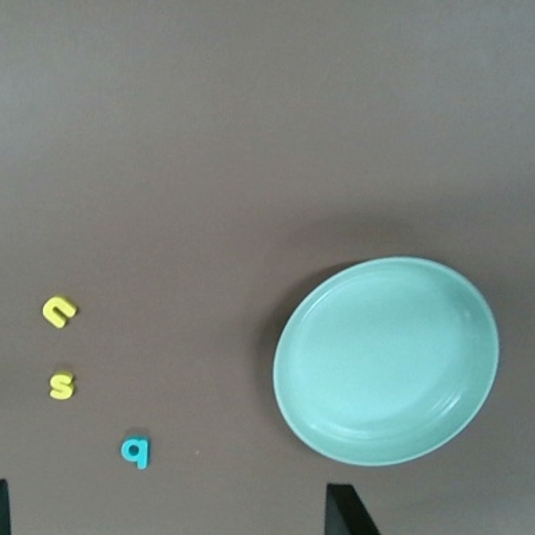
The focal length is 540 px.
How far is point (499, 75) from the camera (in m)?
0.420
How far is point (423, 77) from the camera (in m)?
0.419
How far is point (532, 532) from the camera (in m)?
0.555
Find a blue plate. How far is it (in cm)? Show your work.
Position in the image: (385, 370)
Endpoints: (274, 361), (498, 361)
Size in pixels = 498 - 274 = 224 px
True size ~ 19.6 cm
Depth = focal length * true size / size in pixels = 540 * 19.6 / 224 = 47.2 cm
